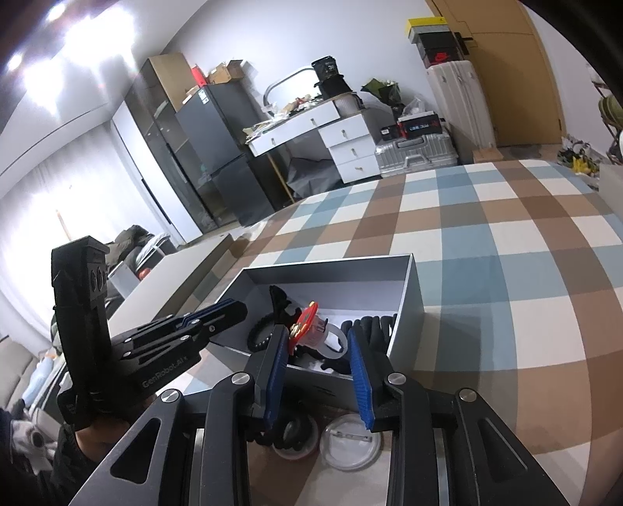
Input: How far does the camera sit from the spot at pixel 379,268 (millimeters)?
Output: 178mm.
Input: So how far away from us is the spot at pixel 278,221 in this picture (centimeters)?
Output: 53.6cm.
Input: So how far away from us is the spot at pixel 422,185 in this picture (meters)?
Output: 0.387m.
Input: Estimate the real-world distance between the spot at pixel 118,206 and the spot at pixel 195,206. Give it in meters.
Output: 1.249m.
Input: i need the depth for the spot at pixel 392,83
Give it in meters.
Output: 1.263m.
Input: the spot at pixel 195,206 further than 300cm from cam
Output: No.
